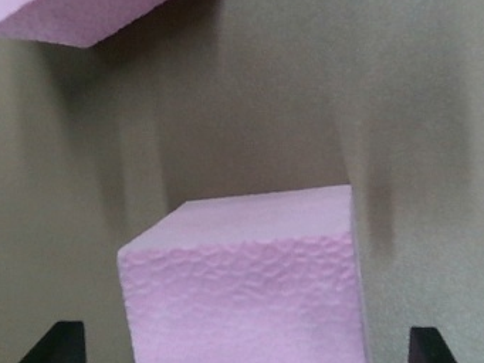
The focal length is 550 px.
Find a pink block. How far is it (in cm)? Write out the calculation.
Position in the image: (249, 341)
Endpoints: (132, 347), (362, 324)
Size in the image = sqrt((362 - 132)^2 + (347 - 324)^2) = 231 px
Actual size: about 5.8 cm
Depth = focal length * actual size / size in the image = 550 * 5.8 / 231 = 13.8 cm
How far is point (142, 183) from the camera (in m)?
0.199
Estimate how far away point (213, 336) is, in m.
0.136
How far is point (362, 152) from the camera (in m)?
0.187
